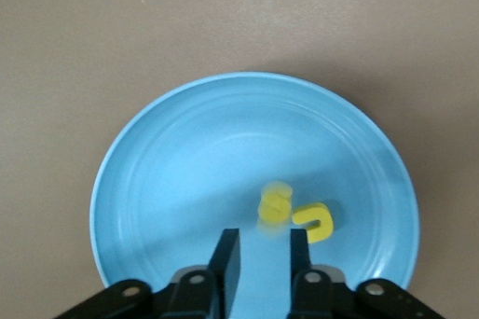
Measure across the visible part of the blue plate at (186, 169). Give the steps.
True span ≈ 19.1 cm
Edge pixels: (91, 202), (416, 202)
Span in the image = 416 - 91 = 325 px
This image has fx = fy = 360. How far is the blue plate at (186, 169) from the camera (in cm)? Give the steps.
Distance = focal length · true span / span in the image = 360 · 19.1 / 325 = 21.2 cm
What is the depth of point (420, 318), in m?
0.10
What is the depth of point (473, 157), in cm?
23.0
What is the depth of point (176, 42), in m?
0.22
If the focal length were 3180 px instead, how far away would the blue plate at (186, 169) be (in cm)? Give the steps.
Distance = focal length · true span / span in the image = 3180 · 19.1 / 325 = 186.9 cm
